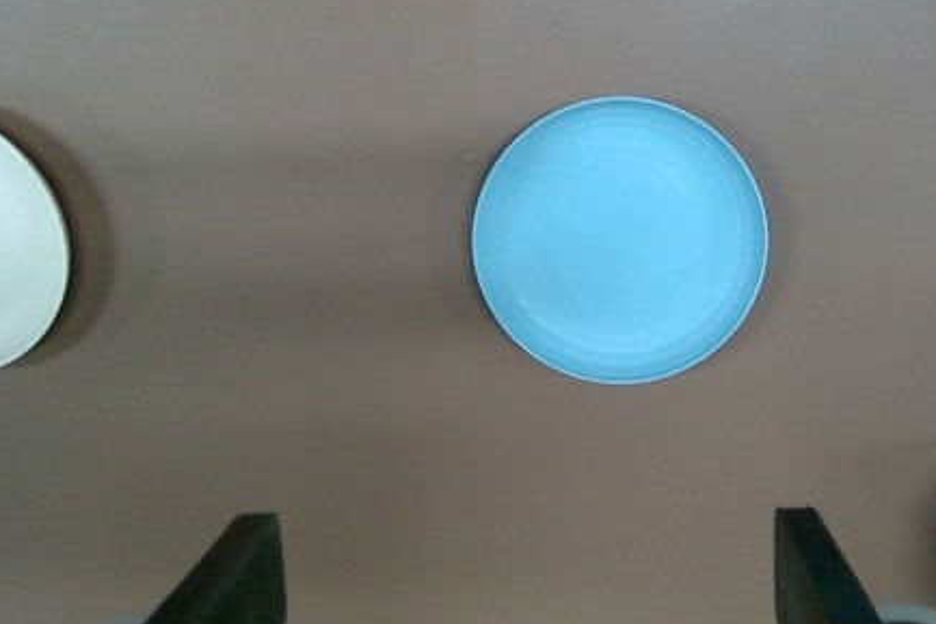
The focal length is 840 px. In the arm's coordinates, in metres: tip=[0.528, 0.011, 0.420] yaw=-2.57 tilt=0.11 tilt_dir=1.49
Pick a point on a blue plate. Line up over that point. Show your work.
Blue plate: at (621, 225)
Spot straight below the gripper: (603, 183)
Gap right in the picture ≈ 0.012 m
Gap up in the picture ≈ -0.030 m
Picture right, in the arm's axes = (cos(yaw), sin(yaw)) = (cos(-2.57), sin(-2.57)) = (-0.841, -0.541)
Picture up, in the arm's axes = (-sin(yaw), cos(yaw)) = (0.541, -0.841)
Move = gap right · picture right + gap up · picture up = 0.012 · (-0.841, -0.541) + (-0.030) · (0.541, -0.841) = (-0.026, 0.019) m
Goal = tip + move = (0.528, 0.011) + (-0.026, 0.019) = (0.502, 0.030) m
Distance to move = √((-0.026)² + 0.019²) = 0.032 m
Lined up already (within 0.02 m)? 0.032 ≥ 0.02, so no
